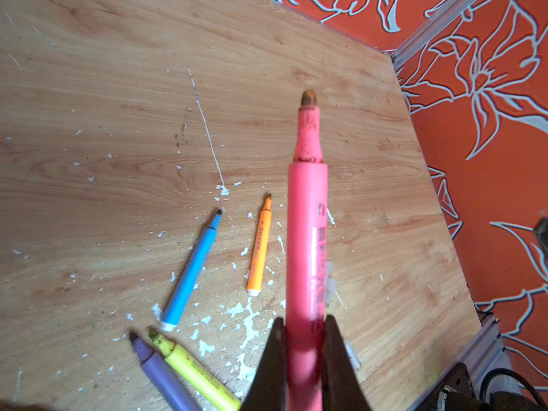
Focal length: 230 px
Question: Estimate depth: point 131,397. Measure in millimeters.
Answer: That's 221 millimeters.

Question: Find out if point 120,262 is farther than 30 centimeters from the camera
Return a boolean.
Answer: False

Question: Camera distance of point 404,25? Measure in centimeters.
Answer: I'd say 58.3 centimeters.

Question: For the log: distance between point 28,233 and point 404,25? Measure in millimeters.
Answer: Just about 828 millimeters.

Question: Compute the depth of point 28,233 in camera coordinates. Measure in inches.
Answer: About 8.7 inches from the camera.

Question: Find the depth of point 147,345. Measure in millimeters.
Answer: The depth is 229 millimeters.

